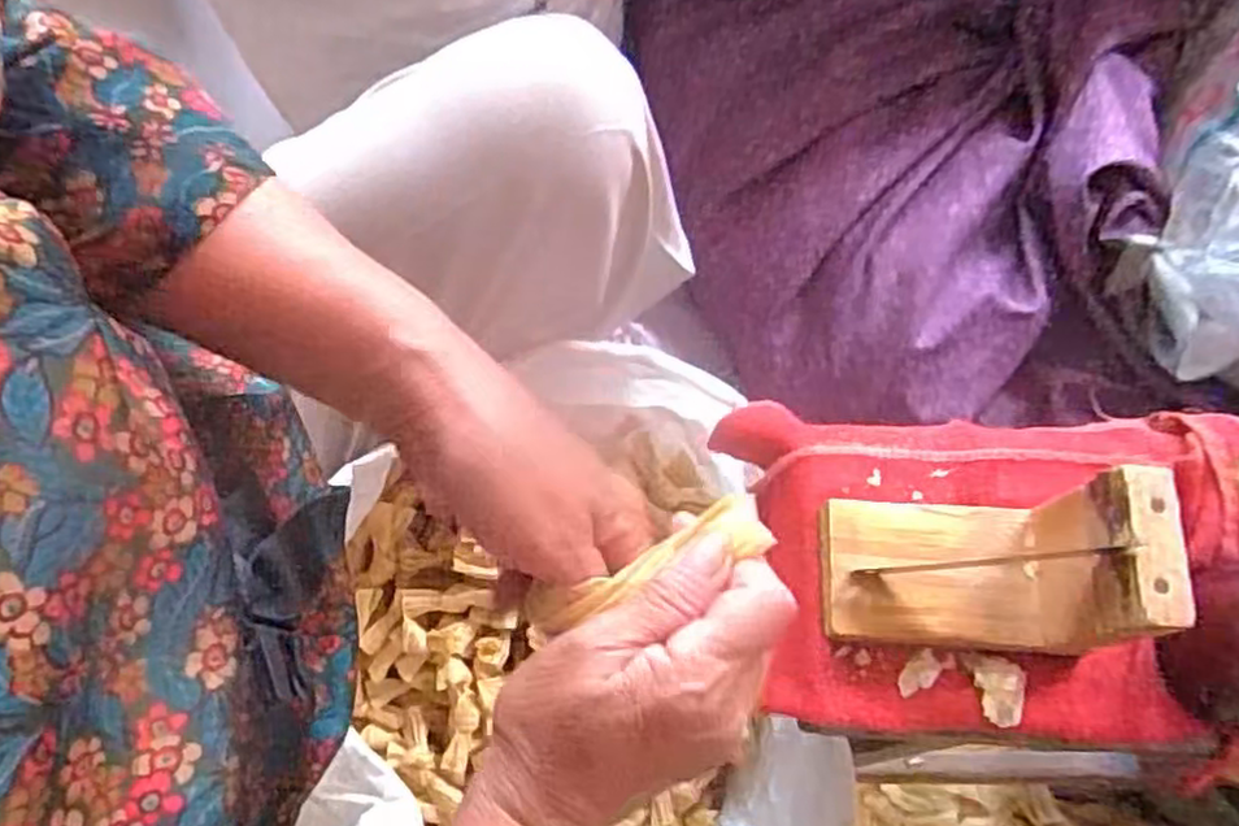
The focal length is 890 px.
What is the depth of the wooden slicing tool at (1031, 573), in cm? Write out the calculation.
Edge pixels: (822, 592), (1187, 551)
Real size across the view: about 14.5 cm
Size in pixels = sqrt((1187 - 822)^2 + (592 - 551)^2) = 367 px
Depth = focal length * real size / size in pixels = 890 * 14.5 / 367 = 35.2 cm
